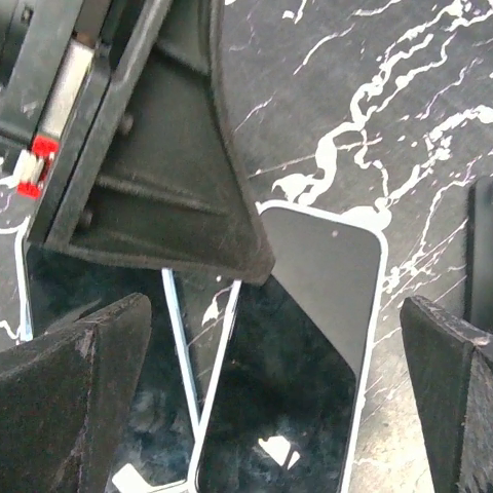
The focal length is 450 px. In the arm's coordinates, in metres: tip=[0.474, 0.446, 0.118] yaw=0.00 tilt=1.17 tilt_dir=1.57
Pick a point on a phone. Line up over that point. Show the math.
Phone: pixel (279, 418)
Where the gripper would land: (279, 334)
Error right in the image ≈ 0.001 m
Error up in the image ≈ -0.042 m
Image right, in the arm's axes = (cos(yaw), sin(yaw)) = (cos(0.00), sin(0.00)) = (1.000, 0.000)
Image up, in the arm's axes = (-sin(yaw), cos(yaw)) = (0.000, 1.000)
Move = error right * image right + error up * image up = 0.001 * (1.000, 0.000) + (-0.042) * (0.000, 1.000) = (0.001, -0.042) m
Target = tip + move = (0.474, 0.446) + (0.001, -0.042) = (0.475, 0.404) m
Distance to move = sqrt(0.001^2 + (-0.042)^2) = 0.042 m
Lined up already (within 0.02 m)? 0.042 >= 0.02, so no
